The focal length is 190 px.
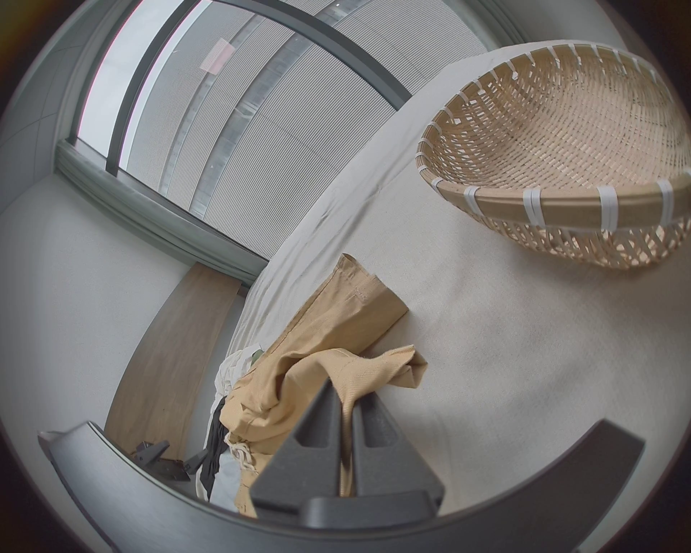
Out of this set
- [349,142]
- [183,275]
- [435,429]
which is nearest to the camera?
[435,429]

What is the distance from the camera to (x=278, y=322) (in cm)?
46.7

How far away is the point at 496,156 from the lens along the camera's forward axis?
14.8 centimetres

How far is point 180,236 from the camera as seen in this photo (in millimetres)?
988

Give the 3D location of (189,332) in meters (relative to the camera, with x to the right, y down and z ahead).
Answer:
(-0.889, 0.313, 0.850)

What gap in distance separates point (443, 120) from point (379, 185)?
0.226 metres

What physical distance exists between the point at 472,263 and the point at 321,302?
0.776 feet

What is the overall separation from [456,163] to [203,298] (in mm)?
1391

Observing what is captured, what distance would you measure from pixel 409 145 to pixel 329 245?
30.4 cm

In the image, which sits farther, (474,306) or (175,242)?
(175,242)

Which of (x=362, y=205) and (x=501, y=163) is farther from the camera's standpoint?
(x=362, y=205)

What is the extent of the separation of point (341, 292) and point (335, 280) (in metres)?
0.027

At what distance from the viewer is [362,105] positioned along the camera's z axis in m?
0.818

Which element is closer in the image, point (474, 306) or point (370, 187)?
point (474, 306)

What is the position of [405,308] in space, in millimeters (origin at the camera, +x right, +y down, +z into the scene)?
(57, 29, 170)

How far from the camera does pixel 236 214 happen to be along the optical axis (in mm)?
1123

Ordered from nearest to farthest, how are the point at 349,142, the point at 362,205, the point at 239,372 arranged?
the point at 362,205 → the point at 239,372 → the point at 349,142

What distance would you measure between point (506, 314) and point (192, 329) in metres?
1.286

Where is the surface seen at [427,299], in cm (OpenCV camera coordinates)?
(7.6, 2.0, 16.2)

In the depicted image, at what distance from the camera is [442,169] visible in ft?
0.494

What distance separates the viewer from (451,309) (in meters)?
0.137

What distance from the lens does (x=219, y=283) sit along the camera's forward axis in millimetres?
1193

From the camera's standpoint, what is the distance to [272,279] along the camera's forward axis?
810mm
